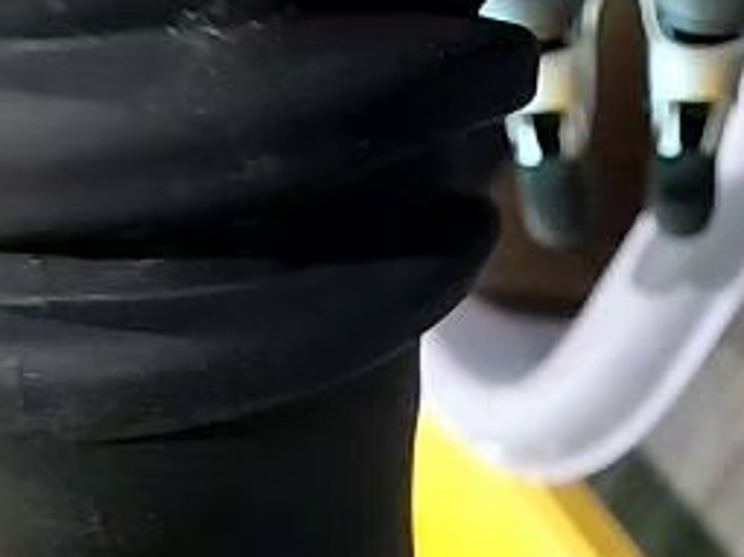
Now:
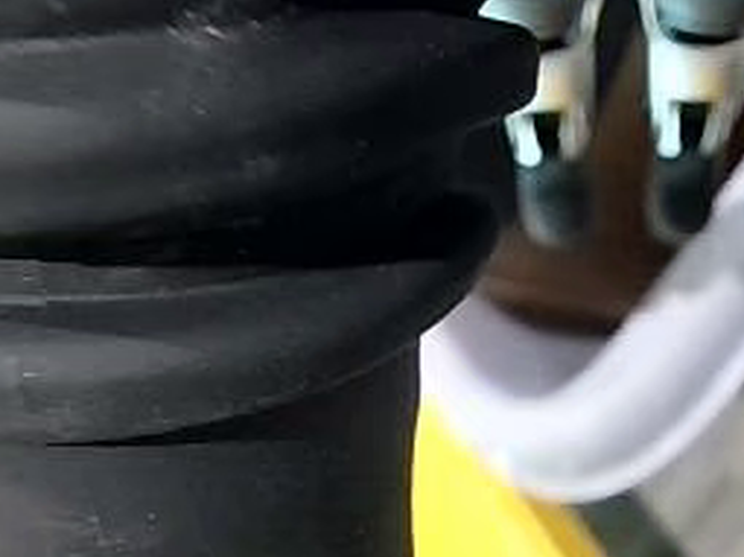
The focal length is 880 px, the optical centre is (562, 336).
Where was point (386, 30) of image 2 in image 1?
on the gripper
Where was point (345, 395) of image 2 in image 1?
on the gripper
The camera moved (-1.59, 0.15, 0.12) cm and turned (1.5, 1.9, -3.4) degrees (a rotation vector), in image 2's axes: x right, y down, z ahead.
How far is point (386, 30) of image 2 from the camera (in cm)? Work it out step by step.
In image 1: it moves with the camera, so can't triangulate
Depth by eye ≈ 5.6 cm
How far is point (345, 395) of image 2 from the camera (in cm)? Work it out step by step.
In image 1: it moves with the camera, so can't triangulate
Depth by eye ≈ 6.5 cm
